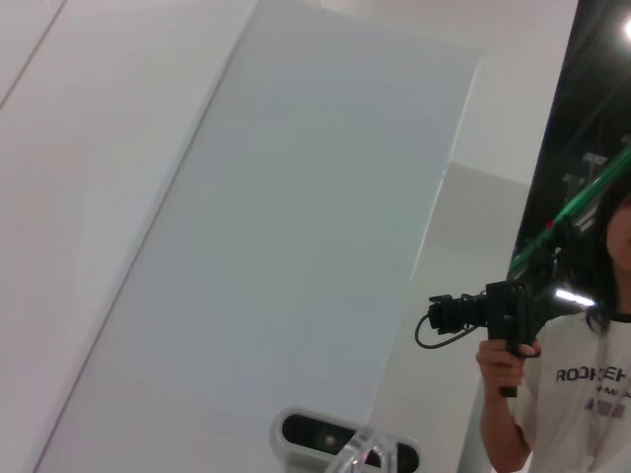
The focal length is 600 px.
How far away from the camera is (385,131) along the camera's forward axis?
36.48 inches

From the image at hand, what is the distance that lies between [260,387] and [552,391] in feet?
1.946

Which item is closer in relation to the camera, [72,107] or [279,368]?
[72,107]

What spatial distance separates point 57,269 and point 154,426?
24.8 centimetres

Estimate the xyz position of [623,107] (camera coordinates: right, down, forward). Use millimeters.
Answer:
(1976, -826, 3814)

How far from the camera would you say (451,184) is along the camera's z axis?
1.927 metres

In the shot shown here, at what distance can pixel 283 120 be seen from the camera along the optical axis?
3.059 ft

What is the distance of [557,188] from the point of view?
4402mm

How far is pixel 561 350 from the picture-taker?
112.1cm

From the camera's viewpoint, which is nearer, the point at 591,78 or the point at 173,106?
the point at 173,106

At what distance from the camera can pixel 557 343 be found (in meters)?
1.133

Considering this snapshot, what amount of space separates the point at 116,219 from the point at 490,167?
144.9cm

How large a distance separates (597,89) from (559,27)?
1921mm

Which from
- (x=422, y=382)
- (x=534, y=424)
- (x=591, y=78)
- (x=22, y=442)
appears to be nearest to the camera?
(x=22, y=442)

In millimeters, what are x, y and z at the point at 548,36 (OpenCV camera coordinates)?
(835, -706, 2117)

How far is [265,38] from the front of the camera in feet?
3.225

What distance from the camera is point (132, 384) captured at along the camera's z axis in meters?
0.803
